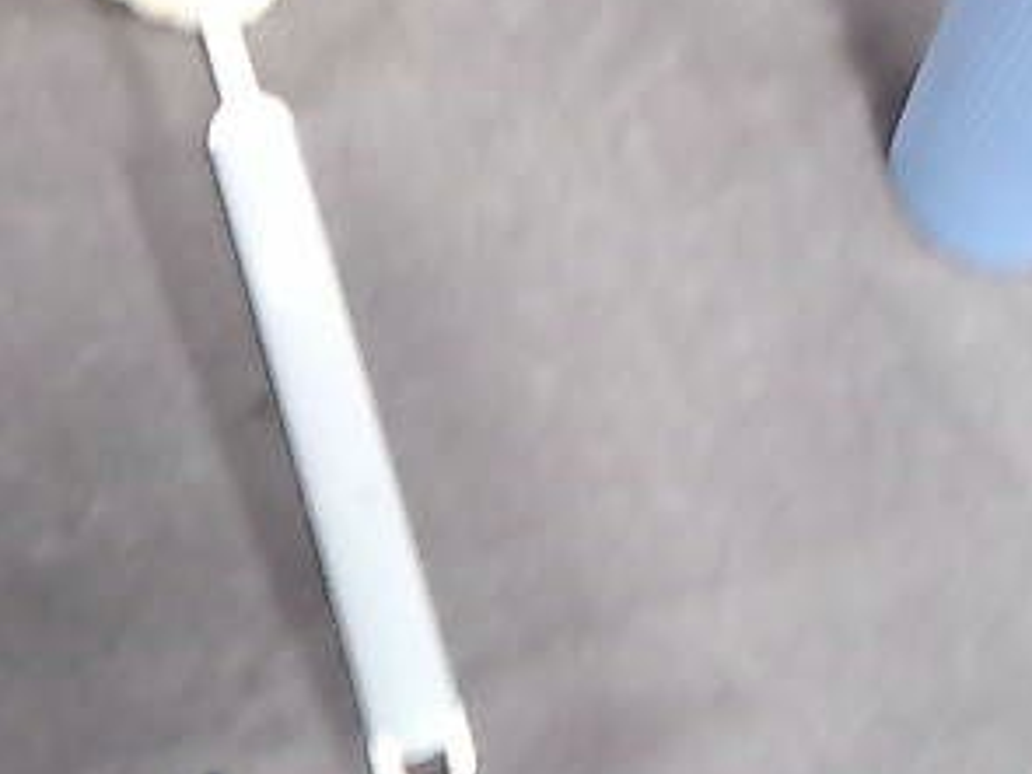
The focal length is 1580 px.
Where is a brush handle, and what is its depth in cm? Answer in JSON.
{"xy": [358, 513], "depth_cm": 33.4}
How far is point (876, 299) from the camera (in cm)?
40.5
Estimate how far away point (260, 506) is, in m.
0.346
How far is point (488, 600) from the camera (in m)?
0.349
